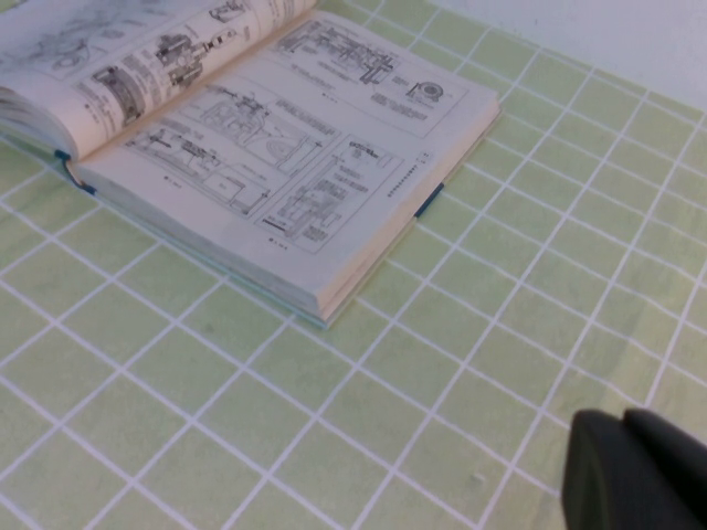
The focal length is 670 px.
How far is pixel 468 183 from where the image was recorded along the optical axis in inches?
18.39

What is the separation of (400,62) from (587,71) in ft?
0.52

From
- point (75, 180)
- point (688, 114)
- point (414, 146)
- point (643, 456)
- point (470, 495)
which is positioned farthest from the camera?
point (688, 114)

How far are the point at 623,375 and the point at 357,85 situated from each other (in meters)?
0.28

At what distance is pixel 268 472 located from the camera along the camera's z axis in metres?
0.32

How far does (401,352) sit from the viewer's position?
1.224 ft

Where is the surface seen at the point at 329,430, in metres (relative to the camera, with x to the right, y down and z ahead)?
(-0.011, 0.076, 0.339)

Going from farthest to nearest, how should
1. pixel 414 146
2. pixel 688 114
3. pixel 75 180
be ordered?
pixel 688 114
pixel 414 146
pixel 75 180

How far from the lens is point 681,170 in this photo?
506 mm

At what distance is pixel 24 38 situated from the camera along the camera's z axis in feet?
1.62

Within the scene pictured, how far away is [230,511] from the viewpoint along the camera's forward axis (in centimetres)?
30.8

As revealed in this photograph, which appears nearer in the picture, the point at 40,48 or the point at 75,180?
the point at 75,180

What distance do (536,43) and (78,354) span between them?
17.39 inches

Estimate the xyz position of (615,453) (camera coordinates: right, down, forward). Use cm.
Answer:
(3.8, 2.5, 9.7)

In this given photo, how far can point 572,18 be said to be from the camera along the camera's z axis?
547 millimetres

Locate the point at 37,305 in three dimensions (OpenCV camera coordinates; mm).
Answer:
(-170, 14, 365)

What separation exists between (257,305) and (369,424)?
0.10m

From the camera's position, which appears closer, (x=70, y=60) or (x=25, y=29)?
(x=70, y=60)

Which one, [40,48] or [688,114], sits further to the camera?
[688,114]

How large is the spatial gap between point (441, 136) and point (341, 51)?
117 millimetres

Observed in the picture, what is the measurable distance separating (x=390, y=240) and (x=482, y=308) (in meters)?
0.07

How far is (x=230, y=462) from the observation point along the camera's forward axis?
1.057ft

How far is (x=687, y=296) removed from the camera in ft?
1.41
